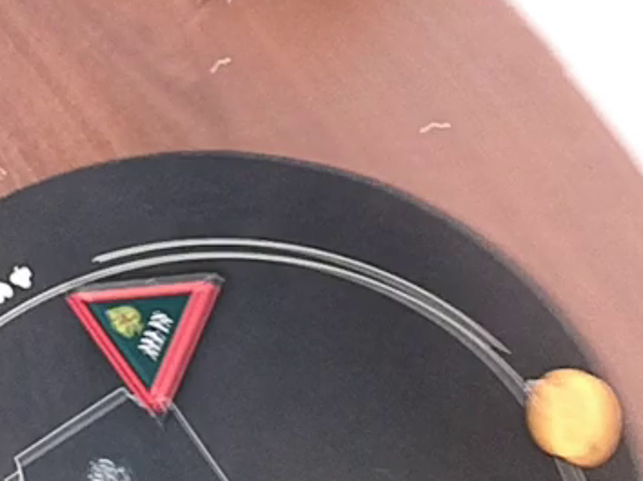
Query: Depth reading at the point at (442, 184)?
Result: I'd say 33.3 centimeters.
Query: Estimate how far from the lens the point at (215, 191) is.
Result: Roughly 29.2 centimeters.
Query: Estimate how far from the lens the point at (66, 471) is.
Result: That's 23.5 centimeters.
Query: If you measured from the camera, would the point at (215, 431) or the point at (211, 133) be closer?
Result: I'd say the point at (215, 431).
